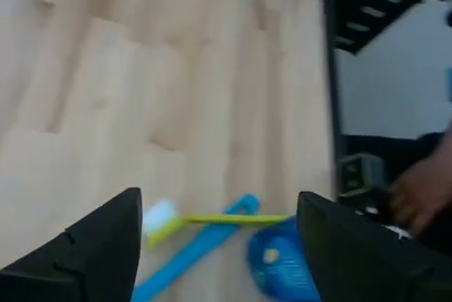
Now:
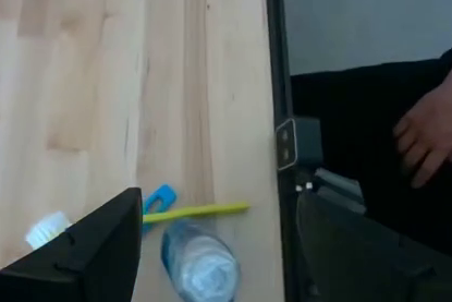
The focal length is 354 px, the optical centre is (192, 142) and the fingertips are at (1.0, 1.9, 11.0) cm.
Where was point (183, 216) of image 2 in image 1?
[265, 221]
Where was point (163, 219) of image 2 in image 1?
[248, 222]
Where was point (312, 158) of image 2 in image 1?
[379, 188]
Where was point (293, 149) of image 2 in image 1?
[361, 180]
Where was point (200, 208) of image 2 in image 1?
[279, 217]
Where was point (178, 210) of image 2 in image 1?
[260, 216]
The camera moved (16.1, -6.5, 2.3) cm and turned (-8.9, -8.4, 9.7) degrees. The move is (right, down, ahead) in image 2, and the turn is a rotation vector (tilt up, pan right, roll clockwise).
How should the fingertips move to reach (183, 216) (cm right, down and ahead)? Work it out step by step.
In image 1: (265, 221)
Lens distortion: small
With the camera's turn undone = (265, 221) rotated by (8.9, 8.4, -9.7) degrees = (327, 149)
Disparity in x = 327 - 183 = 144 px
Pixels from centre = 327 - 192 = 135 px
Depth = (focal length * move right - pixels from centre * move ahead) / disparity = (354 * 16.1 - 135 * 2.3) / 144 = (5699.4 - 310.5) / 144 = 5388.9 / 144 = 37.4 cm
Right of the camera = (x - centre x) * depth / focal length = (183 - 192) * 37.4 / 354 = -1.0 cm
Down from the camera = (y - centre y) * depth / focal length = (216 - 142) * 37.4 / 354 = 7.8 cm
From the fingertips = (right, down, depth) - fingertips = (-1.0, 7.8, 37.4) - (1.0, 1.9, 11.0) = (-2.0, 5.9, 26.4) cm
Between the fingers? no
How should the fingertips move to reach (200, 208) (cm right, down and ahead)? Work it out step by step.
In image 1: (279, 217)
Lens distortion: small
With the camera's turn undone = (279, 217) rotated by (8.9, 8.4, -9.7) degrees = (342, 143)
Disparity in x = 342 - 200 = 142 px
Pixels from centre = 342 - 192 = 150 px
Depth = (focal length * move right - pixels from centre * move ahead) / disparity = (354 * 16.1 - 150 * 2.3) / 142 = (5699.4 - 345) / 142 = 5354.4 / 142 = 37.7 cm
Right of the camera = (x - centre x) * depth / focal length = (200 - 192) * 37.7 / 354 = 0.9 cm
Down from the camera = (y - centre y) * depth / focal length = (208 - 142) * 37.7 / 354 = 7.0 cm
From the fingertips = (right, down, depth) - fingertips = (0.9, 7.0, 37.7) - (1.0, 1.9, 11.0) = (-0.1, 5.1, 26.7) cm
Between the fingers? no
